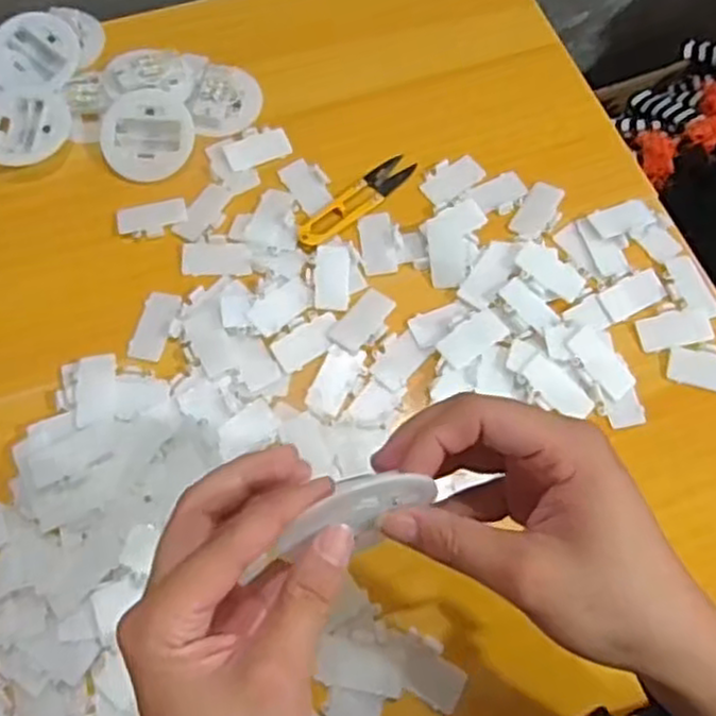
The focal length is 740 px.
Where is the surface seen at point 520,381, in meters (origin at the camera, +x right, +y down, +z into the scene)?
(0.102, 0.014, 0.476)

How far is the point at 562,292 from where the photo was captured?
1.629 feet

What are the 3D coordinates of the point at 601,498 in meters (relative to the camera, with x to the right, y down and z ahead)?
(0.089, 0.050, 0.279)

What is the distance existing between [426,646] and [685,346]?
0.251m

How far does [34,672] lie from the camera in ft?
1.347

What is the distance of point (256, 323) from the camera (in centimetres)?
48.6

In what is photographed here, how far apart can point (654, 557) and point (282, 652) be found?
138 mm

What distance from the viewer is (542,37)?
585mm

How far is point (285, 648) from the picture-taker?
0.271 metres

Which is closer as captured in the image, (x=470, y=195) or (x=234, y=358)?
(x=234, y=358)

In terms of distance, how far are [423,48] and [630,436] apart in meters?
0.346

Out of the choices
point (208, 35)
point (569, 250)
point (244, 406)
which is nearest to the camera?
point (244, 406)

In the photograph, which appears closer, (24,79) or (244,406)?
(244,406)

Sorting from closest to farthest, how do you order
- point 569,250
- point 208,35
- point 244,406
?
point 244,406 < point 569,250 < point 208,35

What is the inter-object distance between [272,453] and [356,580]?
150 millimetres

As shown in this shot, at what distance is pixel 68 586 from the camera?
0.423m

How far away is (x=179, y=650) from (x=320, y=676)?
0.167m

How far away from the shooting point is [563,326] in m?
0.490

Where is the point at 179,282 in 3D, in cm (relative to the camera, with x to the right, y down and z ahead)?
(-12.2, -5.3, 50.1)

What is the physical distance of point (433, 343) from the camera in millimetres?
485

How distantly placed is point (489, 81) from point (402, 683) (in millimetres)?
437

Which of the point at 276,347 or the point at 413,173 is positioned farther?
the point at 413,173

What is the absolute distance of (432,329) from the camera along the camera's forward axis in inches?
19.25
